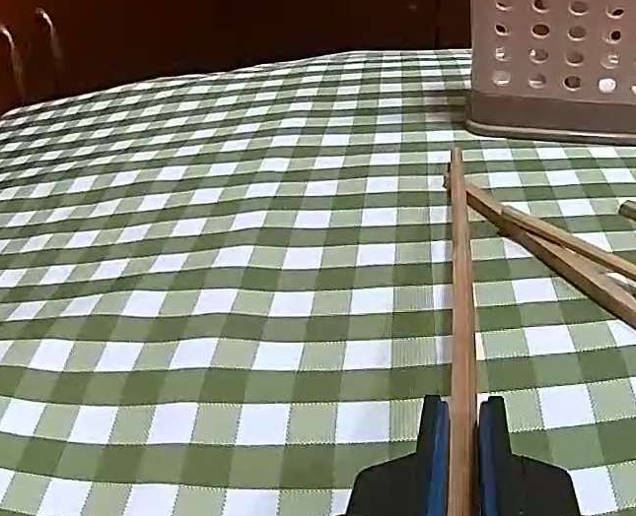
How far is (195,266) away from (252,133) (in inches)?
5.41

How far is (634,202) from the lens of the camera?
23.9 centimetres

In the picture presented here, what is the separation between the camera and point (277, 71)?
0.468 metres

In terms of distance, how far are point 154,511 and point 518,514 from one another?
11.0 cm

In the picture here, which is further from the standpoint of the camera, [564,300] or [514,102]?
[514,102]

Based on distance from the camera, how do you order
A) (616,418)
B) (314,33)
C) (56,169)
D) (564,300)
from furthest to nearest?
(314,33) → (56,169) → (564,300) → (616,418)

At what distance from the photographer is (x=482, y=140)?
0.317 m

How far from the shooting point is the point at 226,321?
213 millimetres

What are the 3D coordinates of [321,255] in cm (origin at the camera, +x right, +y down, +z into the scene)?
(0.2, -0.1, 24.2)

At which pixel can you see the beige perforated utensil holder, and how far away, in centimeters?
[618, 26], 26.6 centimeters

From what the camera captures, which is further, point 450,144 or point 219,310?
point 450,144

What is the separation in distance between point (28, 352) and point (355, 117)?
9.22 inches

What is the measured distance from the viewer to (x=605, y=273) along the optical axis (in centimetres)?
20.8

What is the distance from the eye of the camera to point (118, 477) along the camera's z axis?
0.534 feet

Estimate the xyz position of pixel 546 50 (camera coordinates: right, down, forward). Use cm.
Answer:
(11.5, -10.9, 28.7)

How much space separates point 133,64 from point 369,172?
0.602m

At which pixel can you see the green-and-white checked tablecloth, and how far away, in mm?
(170, 272), 245 mm

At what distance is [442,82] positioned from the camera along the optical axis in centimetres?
40.4

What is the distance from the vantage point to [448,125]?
13.31 inches
